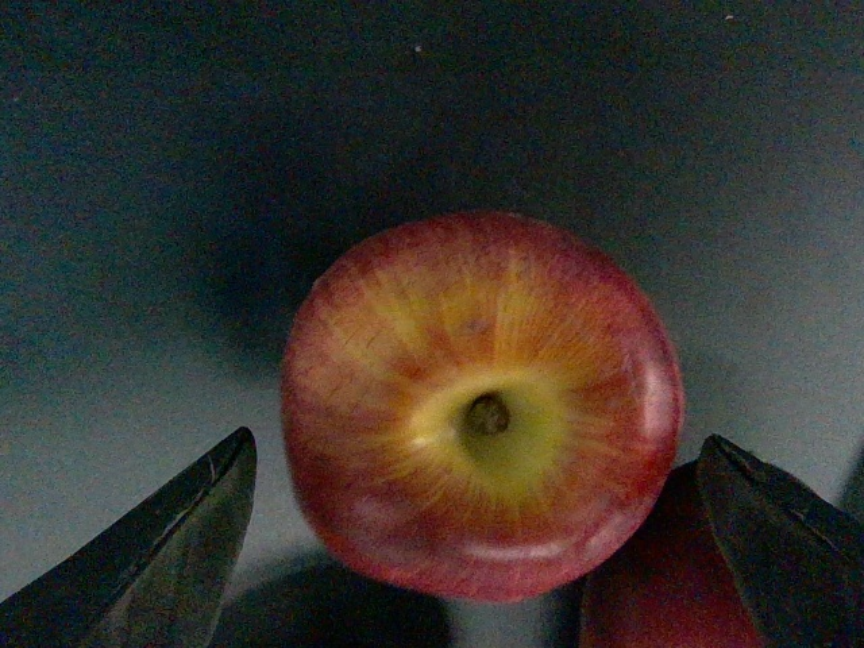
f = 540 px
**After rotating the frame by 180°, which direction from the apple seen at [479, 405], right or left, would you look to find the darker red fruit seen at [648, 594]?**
left

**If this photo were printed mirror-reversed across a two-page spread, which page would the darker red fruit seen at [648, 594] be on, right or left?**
left

